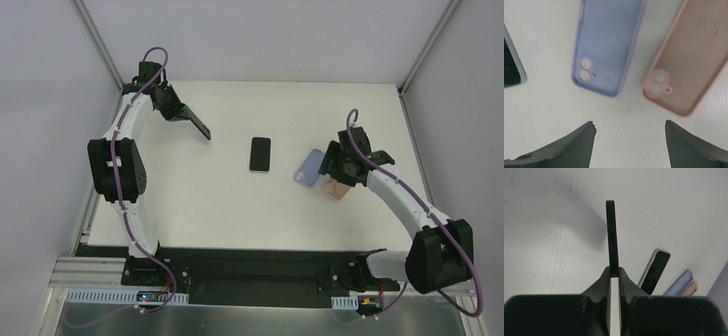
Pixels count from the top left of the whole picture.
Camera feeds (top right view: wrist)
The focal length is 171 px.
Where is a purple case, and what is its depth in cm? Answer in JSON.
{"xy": [609, 41], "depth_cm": 21.9}
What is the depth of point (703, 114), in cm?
22.5
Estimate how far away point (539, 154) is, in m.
0.078
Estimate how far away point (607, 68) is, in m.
0.233
